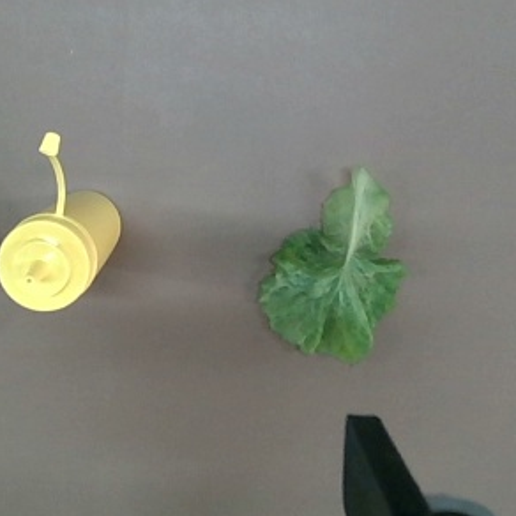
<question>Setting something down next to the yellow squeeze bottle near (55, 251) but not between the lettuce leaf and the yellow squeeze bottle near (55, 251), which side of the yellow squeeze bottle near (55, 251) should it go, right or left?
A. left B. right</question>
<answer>A.</answer>
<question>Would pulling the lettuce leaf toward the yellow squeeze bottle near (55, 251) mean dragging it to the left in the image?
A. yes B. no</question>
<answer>A.</answer>
